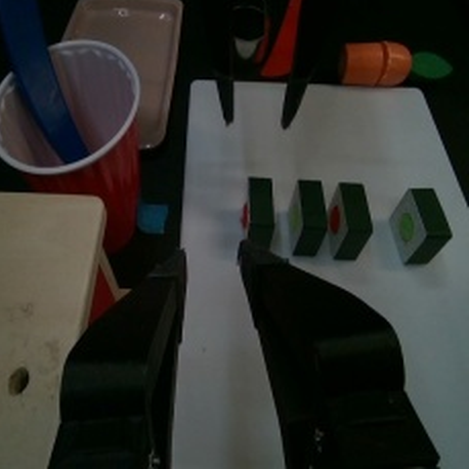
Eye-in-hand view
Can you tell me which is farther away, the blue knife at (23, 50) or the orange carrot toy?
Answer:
The orange carrot toy.
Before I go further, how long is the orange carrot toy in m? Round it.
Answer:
0.07 m.
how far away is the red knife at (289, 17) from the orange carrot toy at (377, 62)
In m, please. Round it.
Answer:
0.12 m.
